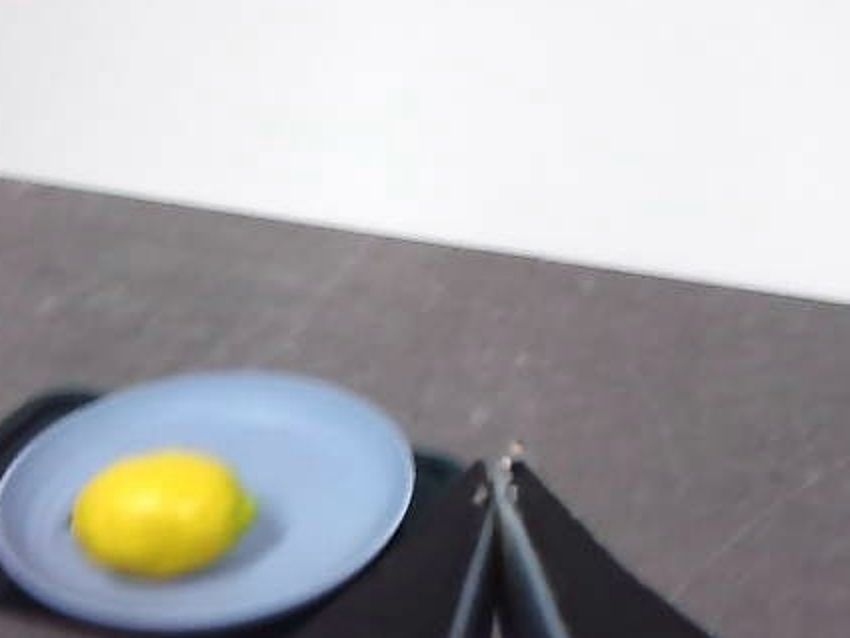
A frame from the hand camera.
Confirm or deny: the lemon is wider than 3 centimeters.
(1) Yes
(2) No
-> 1
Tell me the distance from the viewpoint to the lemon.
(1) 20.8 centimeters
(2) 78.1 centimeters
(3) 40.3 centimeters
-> 3
